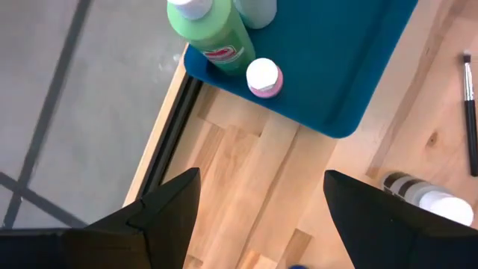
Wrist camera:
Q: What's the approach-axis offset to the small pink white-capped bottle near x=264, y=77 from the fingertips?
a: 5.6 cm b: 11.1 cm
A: b
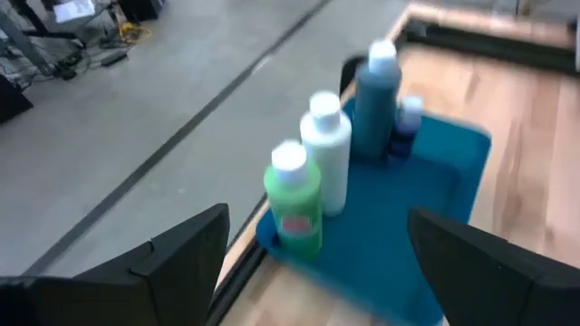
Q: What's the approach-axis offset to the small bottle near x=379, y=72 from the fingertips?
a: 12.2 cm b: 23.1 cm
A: b
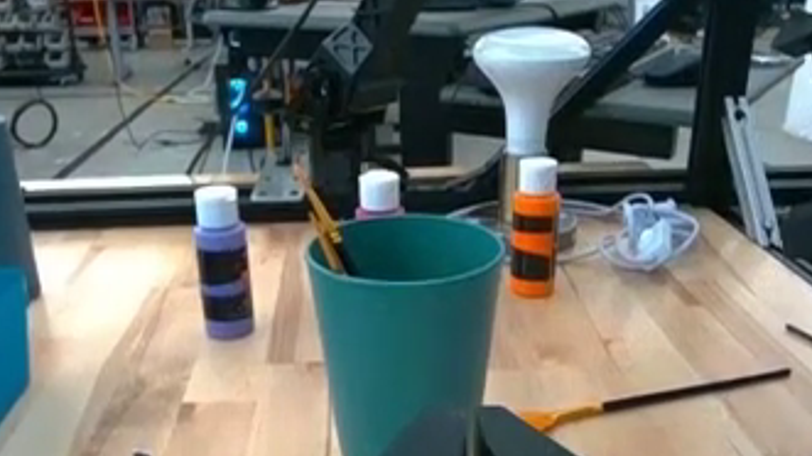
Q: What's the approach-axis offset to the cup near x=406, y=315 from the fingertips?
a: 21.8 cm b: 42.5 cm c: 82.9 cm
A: a
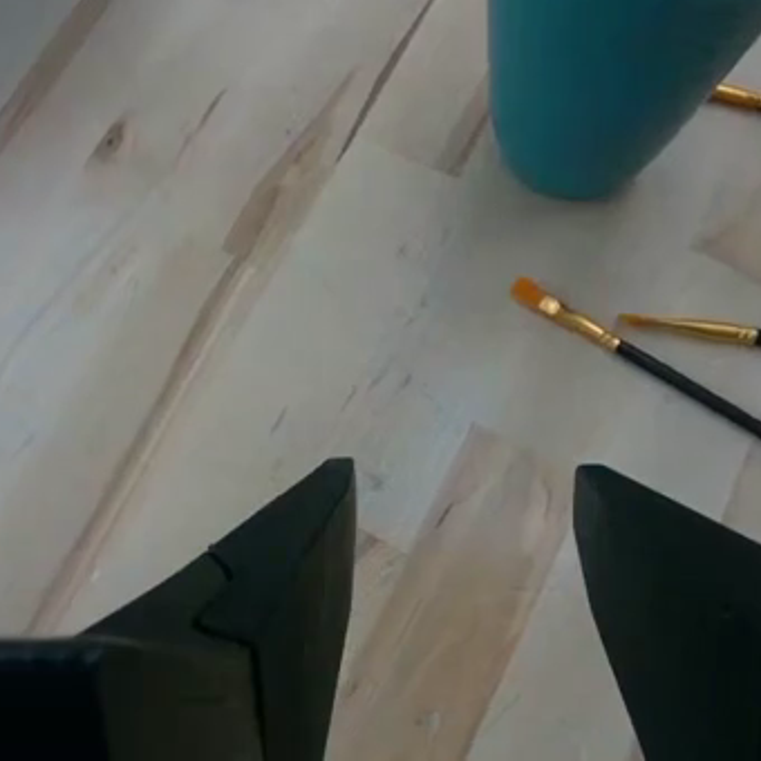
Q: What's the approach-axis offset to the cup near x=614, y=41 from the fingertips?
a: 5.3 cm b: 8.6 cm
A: b
